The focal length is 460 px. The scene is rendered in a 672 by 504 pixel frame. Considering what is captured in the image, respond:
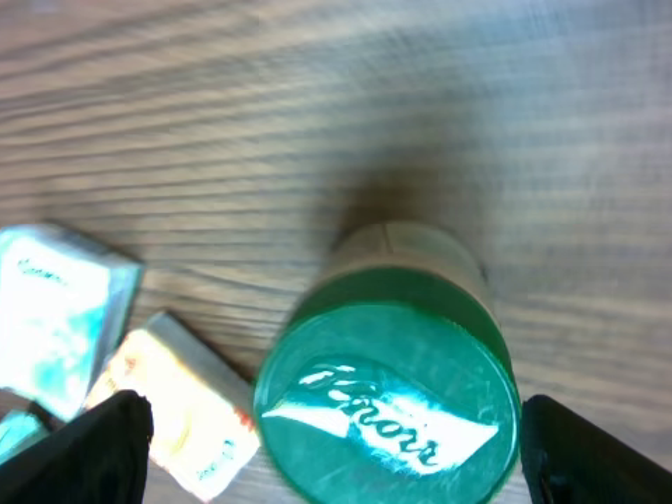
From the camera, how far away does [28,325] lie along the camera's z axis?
19.5cm

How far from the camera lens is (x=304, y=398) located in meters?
0.105

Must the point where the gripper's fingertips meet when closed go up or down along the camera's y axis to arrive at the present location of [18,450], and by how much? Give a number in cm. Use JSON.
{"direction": "down", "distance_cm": 6.1}

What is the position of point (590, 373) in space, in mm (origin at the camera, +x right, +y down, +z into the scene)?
(104, 50, 183)

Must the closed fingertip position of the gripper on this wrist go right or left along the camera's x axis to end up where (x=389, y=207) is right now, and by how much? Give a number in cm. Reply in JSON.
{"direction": "right", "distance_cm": 2.0}

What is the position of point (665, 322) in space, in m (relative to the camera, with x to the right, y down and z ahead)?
(0.128, 0.027, 0.172)

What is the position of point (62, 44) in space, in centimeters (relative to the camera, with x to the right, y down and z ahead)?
(-11.3, -8.6, 18.8)

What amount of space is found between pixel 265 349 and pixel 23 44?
0.166 m

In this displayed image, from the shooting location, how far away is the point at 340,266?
137mm

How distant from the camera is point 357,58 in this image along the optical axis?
16.8 centimetres

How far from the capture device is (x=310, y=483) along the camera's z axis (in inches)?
4.33

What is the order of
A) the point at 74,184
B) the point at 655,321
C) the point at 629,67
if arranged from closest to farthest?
the point at 629,67 → the point at 655,321 → the point at 74,184

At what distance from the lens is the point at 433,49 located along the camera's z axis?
0.162 m

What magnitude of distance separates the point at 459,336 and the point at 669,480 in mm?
44

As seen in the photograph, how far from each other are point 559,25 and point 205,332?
189mm

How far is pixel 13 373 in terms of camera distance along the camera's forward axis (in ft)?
0.673

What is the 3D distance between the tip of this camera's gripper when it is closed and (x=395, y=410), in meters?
0.013

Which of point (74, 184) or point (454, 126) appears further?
point (74, 184)

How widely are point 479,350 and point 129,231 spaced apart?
167 mm

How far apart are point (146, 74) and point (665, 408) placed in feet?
0.825

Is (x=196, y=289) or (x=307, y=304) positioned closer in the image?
(x=307, y=304)

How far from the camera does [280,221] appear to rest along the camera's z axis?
0.627 ft

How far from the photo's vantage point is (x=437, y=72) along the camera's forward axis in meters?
0.164

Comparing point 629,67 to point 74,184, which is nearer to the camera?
point 629,67

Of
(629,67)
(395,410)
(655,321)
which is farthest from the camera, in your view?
(655,321)

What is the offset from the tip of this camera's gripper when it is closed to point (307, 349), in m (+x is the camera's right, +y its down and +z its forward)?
(-0.008, -0.012, 0.009)
